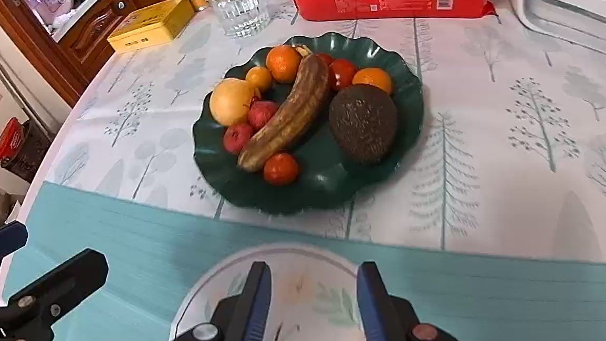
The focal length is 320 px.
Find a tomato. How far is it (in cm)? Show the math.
Pixel: (281, 170)
Opposite edges: (263, 169), (299, 169)
Apparent size = 299 − 263 = 36 px
Actual size ≈ 3.2 cm
Distance from the camera = focal length × actual size / apparent size = 320 × 3.2 / 36 = 28.4 cm
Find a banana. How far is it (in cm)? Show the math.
Pixel: (292, 118)
Opposite edges: (277, 110), (306, 130)
Apparent size = √((306 − 277)² + (130 − 110)²) = 35 px
Actual size ≈ 3.4 cm
Distance from the camera = focal length × actual size / apparent size = 320 × 3.4 / 35 = 31.1 cm
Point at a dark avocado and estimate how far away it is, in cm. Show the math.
Pixel: (363, 113)
Opposite edges: (329, 124), (396, 124)
Apparent size = 396 − 329 = 67 px
Actual size ≈ 5.7 cm
Distance from the camera = focal length × actual size / apparent size = 320 × 5.7 / 67 = 27.2 cm
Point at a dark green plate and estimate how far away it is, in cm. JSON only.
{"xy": [331, 179], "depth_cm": 28.8}
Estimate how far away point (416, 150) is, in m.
0.295
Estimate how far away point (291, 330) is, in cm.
23.8
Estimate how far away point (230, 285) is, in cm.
26.8
